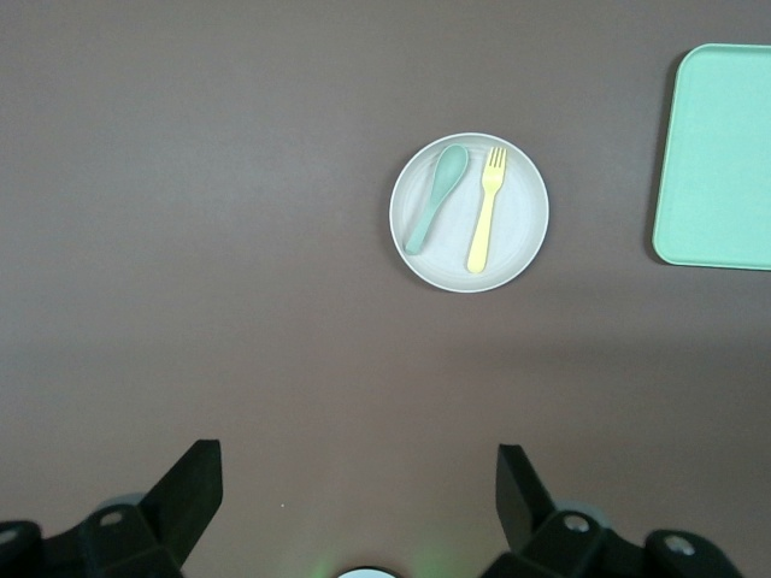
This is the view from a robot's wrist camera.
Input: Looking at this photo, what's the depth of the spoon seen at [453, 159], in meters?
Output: Around 0.591 m.
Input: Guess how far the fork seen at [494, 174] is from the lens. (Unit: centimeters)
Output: Around 59.4 cm.
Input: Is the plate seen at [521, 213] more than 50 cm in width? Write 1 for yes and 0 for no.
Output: 0
